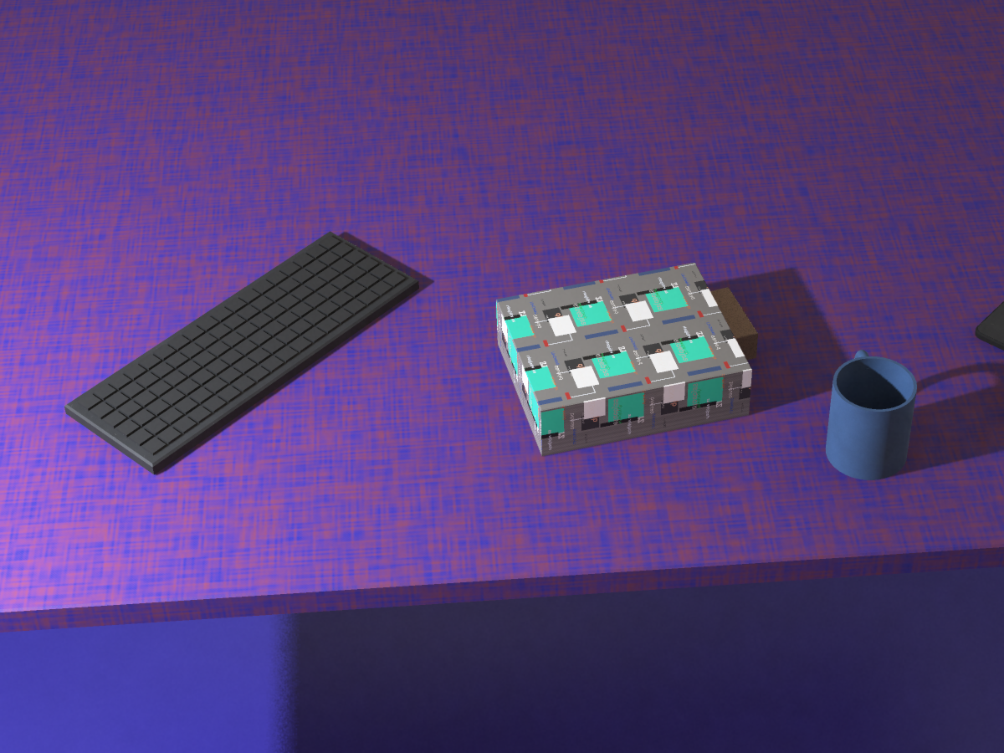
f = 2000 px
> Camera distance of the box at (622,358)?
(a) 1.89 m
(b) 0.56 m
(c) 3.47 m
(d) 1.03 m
(a) 1.89 m
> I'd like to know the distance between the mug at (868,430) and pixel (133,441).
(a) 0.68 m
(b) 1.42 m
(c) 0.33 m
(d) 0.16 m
(a) 0.68 m
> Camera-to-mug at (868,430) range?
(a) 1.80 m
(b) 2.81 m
(a) 1.80 m
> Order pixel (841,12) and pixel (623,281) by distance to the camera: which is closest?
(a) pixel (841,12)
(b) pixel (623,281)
(b) pixel (623,281)
